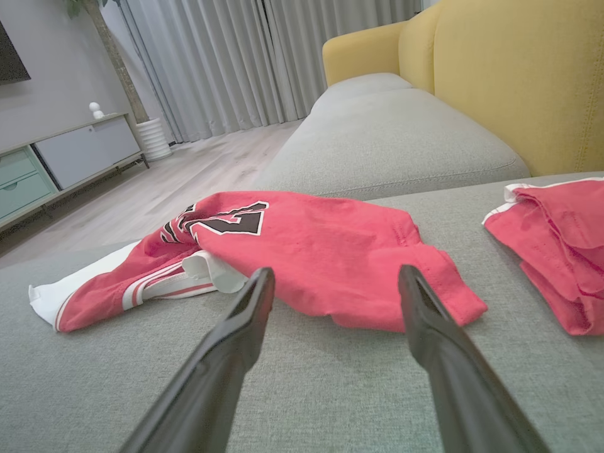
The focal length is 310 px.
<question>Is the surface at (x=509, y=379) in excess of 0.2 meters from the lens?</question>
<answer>No.</answer>
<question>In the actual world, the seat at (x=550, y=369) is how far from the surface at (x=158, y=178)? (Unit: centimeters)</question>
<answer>About 275.2 centimeters apart.</answer>
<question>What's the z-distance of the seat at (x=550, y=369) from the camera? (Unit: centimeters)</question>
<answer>Estimated at 14.5 centimeters.</answer>
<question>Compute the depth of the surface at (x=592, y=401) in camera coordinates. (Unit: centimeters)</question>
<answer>12.6 centimeters, roughly.</answer>
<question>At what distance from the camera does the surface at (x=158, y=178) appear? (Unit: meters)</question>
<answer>Close to 2.561 meters.</answer>
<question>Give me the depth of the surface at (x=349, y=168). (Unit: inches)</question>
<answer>Maybe 23.4 inches.</answer>
